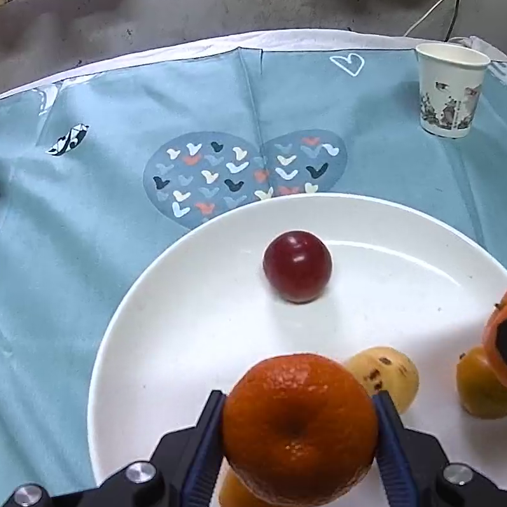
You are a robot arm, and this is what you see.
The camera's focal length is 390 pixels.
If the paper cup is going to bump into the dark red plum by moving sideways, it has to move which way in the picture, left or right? left
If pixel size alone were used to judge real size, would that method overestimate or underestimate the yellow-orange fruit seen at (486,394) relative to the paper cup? overestimate
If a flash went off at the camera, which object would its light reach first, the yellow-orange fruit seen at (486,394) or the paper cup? the yellow-orange fruit
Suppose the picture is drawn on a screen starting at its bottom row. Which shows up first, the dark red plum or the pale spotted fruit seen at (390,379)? the pale spotted fruit
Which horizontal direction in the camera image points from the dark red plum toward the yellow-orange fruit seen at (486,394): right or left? right
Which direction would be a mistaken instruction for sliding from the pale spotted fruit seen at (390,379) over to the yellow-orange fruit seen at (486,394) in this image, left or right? left
